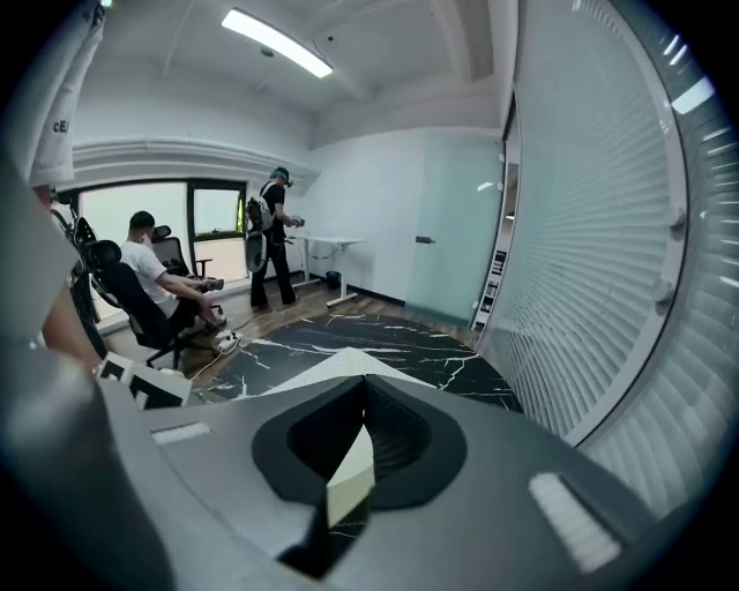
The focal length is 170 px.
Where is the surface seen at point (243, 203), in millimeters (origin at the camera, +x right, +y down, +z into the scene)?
(-1974, -1386, 2269)

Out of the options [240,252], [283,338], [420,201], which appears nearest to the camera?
[283,338]

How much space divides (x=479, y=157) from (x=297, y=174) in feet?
9.031

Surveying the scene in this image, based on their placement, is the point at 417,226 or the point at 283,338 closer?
the point at 283,338

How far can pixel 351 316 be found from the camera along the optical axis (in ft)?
2.195

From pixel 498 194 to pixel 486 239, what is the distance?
49.6cm

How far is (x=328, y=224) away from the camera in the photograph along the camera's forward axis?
269.4cm

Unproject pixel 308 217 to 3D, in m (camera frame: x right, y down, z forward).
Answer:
(-1.040, -1.304, 2.895)

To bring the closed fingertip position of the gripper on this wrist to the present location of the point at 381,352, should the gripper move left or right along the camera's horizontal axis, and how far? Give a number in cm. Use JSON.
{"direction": "right", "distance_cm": 4.8}

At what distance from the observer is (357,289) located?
2690mm

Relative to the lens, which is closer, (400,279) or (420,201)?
(420,201)

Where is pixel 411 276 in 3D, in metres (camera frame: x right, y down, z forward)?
(0.535, -0.174, 2.073)

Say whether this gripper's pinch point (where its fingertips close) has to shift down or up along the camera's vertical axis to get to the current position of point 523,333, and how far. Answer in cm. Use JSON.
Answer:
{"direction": "down", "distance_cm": 10.5}

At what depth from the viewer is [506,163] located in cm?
129.5

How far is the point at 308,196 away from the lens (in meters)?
2.784

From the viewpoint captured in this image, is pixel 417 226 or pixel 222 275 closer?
pixel 417 226

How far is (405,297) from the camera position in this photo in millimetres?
2306

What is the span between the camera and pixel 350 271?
2.686 metres

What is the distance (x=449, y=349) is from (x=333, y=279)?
8.027 ft

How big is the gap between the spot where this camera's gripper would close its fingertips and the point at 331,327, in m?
0.499

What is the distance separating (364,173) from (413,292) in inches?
69.20

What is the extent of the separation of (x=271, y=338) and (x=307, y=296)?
2.054 metres

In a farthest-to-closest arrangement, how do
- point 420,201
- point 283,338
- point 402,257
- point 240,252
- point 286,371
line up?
point 240,252
point 402,257
point 420,201
point 283,338
point 286,371

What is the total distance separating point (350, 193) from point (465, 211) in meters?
1.591

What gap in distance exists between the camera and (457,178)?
5.093ft

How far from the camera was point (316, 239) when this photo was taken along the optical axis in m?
2.056

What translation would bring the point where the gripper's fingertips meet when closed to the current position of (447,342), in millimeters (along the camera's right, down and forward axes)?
(280, 122, 446)
